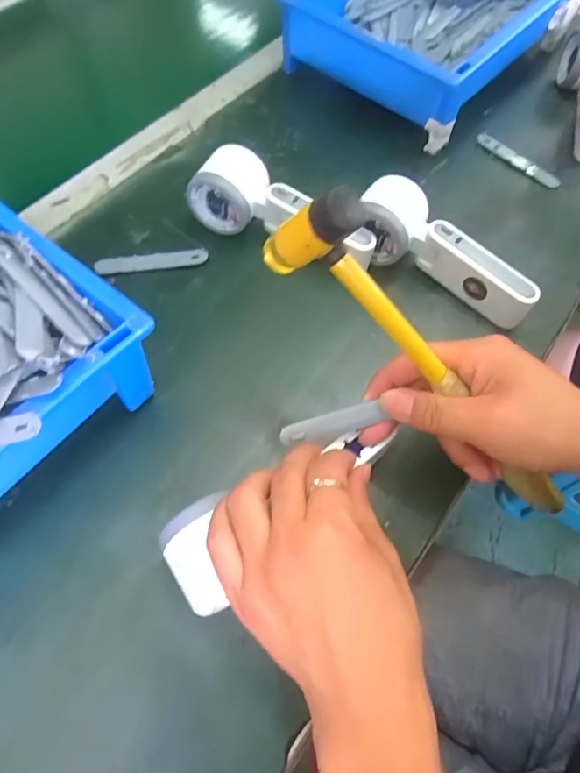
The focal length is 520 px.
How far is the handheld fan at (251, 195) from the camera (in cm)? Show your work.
Endpoints: (206, 159), (366, 268)
True size ≈ 16.9 cm
Size in the image = √((366 − 206)² + (268 − 159)²) = 194 px
Distance from the camera = focal length × true size ÷ size in the image = 520 × 16.9 ÷ 194 = 45.3 cm
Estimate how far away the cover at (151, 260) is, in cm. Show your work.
Endpoints: (93, 268), (208, 256)
True size ≈ 10.1 cm
Size in the image = √((208 − 93)² + (268 − 256)²) = 116 px
Distance from the camera = focal length × true size ÷ size in the image = 520 × 10.1 ÷ 116 = 45.3 cm
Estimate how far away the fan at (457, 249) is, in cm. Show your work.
Endpoints: (362, 194), (516, 326)
True size ≈ 17.1 cm
Size in the image = √((516 − 362)² + (326 − 194)²) = 203 px
Distance from the camera = focal length × true size ÷ size in the image = 520 × 17.1 ÷ 203 = 43.8 cm
